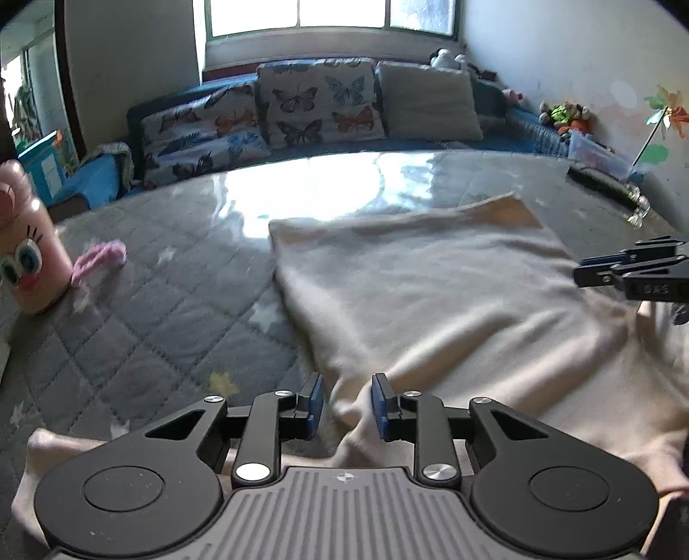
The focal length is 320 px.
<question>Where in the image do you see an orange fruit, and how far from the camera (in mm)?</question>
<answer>not visible</answer>
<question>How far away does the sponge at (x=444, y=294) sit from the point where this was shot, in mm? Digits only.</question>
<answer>sponge not visible</answer>
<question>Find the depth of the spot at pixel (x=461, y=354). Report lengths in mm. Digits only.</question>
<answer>194</answer>
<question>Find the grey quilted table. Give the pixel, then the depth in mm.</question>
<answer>(x=142, y=336), 200 mm</answer>
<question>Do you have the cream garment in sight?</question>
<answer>yes</answer>
